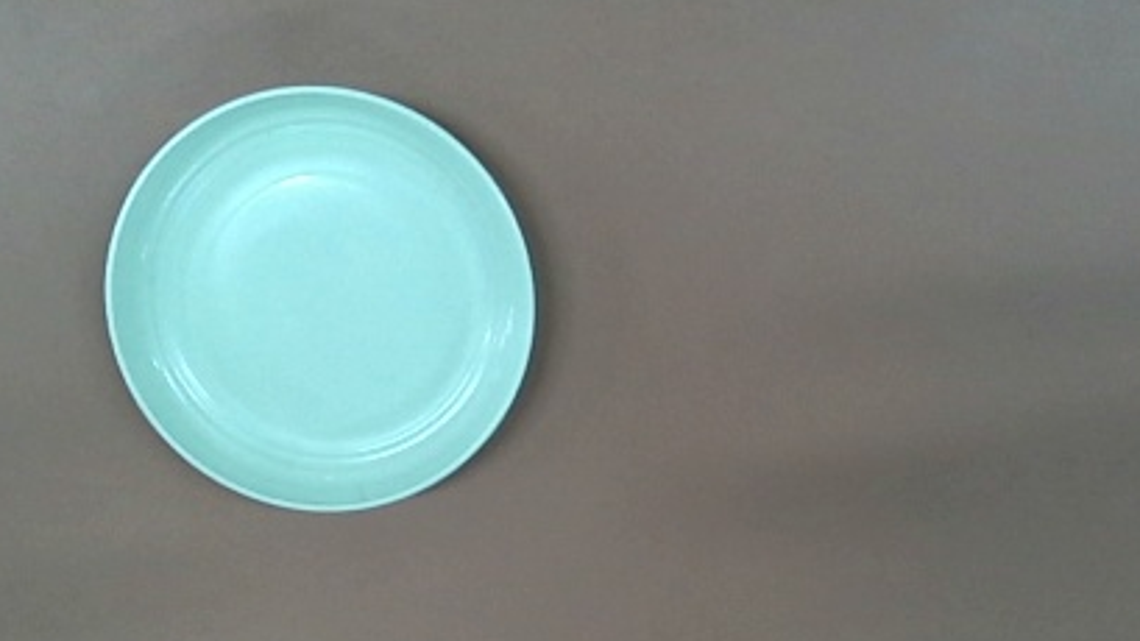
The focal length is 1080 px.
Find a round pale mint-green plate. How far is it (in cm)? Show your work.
Pixel: (321, 291)
Endpoints: (107, 298), (533, 298)
Span in pixels = 533 − 107 = 426 px
Physical span ≈ 19.7 cm
Distance = focal length × physical span ÷ span in pixels = 1080 × 19.7 ÷ 426 = 49.9 cm
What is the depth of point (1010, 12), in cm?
48.6
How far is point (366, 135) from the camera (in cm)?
49.6
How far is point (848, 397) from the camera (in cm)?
53.1
